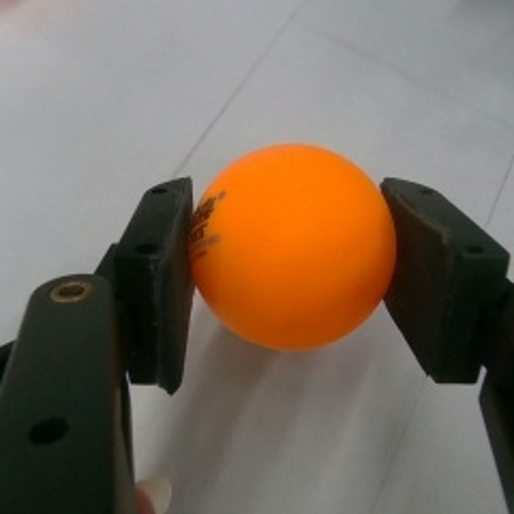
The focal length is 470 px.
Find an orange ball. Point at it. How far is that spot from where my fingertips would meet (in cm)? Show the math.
Where the fingertips would meet: at (277, 237), depth: about 10.8 cm
Orange ball: at (292, 232), depth: about 7.1 cm
Forward = object depth - fingertip depth = 7.1 - 10.8 = -3.7 cm
Right of the fingertips: about 0.1 cm
Down from the fingertips: about 0.1 cm
Straight-line distance = sqrt(forward^2 + right^2 + down^2) = sqrt((-3.7)^2 + 0.1^2 + 0.1^2) = 3.7 cm
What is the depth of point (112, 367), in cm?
6.1
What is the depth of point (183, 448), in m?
0.116
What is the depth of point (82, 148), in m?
0.144
